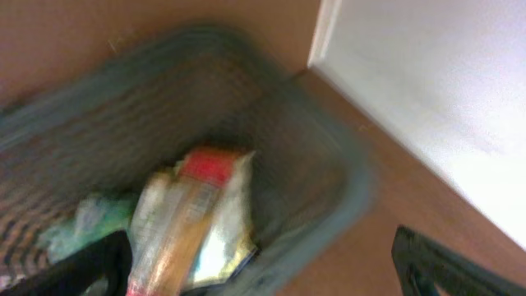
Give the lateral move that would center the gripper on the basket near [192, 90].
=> 10.4 cm left
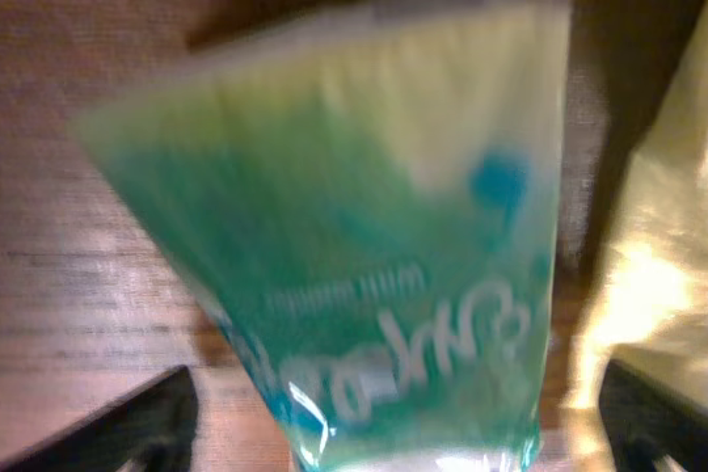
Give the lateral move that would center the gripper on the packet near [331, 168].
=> 1.1 cm left
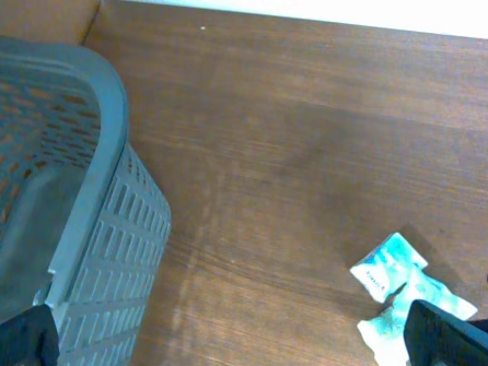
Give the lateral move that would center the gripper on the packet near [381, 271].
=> 17.5 cm right
